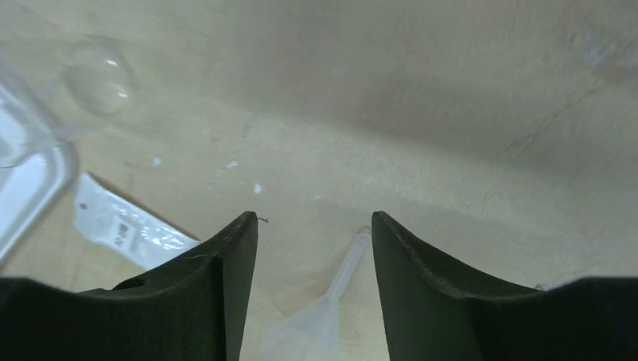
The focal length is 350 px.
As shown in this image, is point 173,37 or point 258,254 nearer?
point 173,37

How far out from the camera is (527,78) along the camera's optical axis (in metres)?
0.162

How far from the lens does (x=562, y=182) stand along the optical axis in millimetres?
179

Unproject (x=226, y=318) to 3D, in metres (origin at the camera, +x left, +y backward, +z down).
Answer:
(0.026, -0.098, 0.039)

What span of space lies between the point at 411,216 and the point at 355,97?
0.078 m

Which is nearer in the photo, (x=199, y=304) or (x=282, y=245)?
(x=199, y=304)

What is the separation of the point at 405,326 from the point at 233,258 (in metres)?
0.053

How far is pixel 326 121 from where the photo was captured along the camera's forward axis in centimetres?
19.2

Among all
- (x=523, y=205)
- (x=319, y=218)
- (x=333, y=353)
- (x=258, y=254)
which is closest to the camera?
(x=523, y=205)

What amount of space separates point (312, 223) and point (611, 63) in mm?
171

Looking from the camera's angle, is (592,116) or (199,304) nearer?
(199,304)

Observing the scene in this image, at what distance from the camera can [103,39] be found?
200 mm

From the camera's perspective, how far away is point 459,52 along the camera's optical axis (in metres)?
0.163

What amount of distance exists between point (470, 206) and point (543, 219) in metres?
0.039

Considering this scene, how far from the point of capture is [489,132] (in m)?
0.176

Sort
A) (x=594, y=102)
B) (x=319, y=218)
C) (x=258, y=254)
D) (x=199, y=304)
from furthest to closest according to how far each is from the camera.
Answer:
(x=258, y=254), (x=319, y=218), (x=594, y=102), (x=199, y=304)

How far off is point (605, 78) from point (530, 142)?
4.0 cm

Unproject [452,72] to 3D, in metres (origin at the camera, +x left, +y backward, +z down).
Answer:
(-0.065, -0.168, -0.052)

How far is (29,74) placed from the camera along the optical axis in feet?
0.727

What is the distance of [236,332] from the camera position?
110 millimetres

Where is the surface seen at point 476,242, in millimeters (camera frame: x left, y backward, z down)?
(-93, -204, 36)

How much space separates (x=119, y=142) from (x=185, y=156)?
0.048 m

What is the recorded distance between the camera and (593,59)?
0.503 ft
